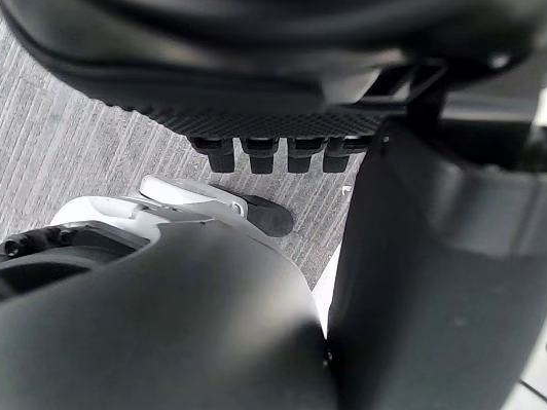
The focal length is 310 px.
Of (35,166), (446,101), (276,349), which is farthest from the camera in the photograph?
(35,166)

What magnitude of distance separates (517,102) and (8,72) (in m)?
0.83

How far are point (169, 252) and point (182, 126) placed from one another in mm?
35

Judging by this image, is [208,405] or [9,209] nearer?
[208,405]

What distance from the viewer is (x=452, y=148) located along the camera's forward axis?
0.168 feet

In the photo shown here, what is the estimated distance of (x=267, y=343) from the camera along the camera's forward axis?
2.77 inches

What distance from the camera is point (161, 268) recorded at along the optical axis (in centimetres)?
7.9

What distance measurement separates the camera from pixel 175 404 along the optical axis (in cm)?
5.2

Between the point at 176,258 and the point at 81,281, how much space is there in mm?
24

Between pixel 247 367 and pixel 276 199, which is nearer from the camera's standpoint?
pixel 247 367

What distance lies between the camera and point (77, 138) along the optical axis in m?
0.63

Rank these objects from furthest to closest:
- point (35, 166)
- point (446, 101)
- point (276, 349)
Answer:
1. point (35, 166)
2. point (276, 349)
3. point (446, 101)

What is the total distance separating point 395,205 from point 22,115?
2.586 feet

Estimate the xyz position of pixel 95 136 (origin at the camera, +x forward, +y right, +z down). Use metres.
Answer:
(0.628, -0.361, -0.139)

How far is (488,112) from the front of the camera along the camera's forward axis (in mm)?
49

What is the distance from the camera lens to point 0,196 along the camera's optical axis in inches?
24.56

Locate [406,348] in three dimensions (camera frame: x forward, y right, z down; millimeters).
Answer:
(54, 24, 26)

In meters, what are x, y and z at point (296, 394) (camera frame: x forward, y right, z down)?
(0.066, 0.005, 0.042)

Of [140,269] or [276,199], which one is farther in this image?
[276,199]

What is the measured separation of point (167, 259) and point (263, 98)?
0.166 feet

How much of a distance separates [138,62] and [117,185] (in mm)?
656

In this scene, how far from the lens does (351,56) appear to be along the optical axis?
0.05 m

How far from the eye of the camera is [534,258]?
0.142 feet
